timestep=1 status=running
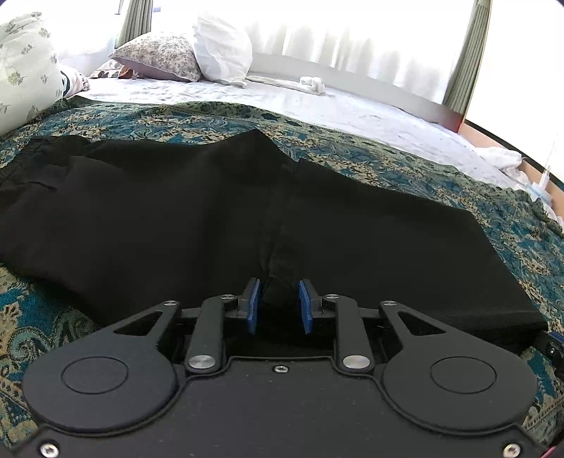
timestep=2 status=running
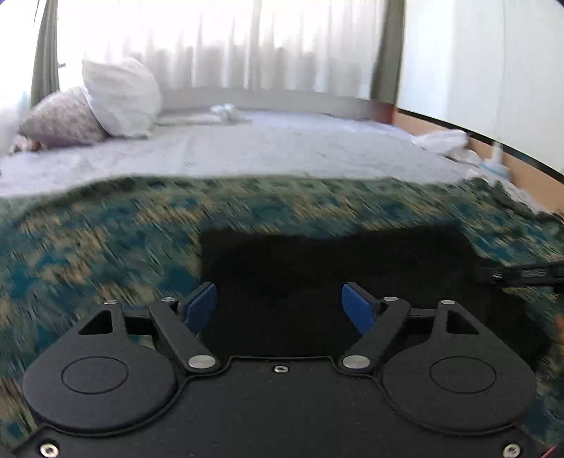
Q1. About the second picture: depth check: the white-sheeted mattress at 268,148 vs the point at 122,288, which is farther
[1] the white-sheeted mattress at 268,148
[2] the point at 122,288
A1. [1] the white-sheeted mattress at 268,148

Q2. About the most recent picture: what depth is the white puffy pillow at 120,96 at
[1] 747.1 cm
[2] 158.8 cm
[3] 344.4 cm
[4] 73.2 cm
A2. [4] 73.2 cm

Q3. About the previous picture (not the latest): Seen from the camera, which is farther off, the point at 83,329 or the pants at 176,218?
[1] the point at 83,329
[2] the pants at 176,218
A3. [2] the pants at 176,218

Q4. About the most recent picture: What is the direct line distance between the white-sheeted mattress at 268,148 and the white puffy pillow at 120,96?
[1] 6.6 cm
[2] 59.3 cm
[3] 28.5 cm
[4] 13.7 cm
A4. [2] 59.3 cm

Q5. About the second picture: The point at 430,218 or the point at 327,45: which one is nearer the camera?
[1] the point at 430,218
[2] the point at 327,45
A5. [1] the point at 430,218

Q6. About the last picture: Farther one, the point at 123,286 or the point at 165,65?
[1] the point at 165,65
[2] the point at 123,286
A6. [1] the point at 165,65

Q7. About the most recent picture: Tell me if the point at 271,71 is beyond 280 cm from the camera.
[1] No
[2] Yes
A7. [1] No

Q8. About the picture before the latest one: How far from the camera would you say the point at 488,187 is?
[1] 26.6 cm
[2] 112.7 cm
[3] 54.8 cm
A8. [3] 54.8 cm

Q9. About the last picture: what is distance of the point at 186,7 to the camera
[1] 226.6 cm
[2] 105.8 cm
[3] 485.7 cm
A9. [2] 105.8 cm

